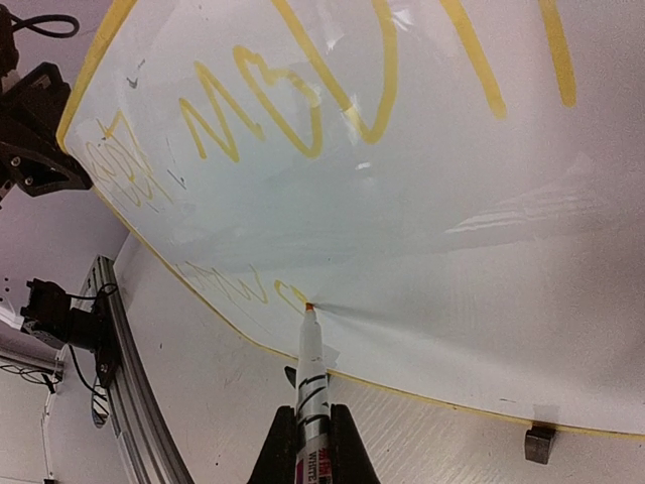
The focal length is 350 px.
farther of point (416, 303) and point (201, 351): Point (201, 351).
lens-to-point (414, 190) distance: 6.9 cm.
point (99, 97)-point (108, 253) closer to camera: Point (99, 97).
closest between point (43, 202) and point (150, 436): Point (150, 436).
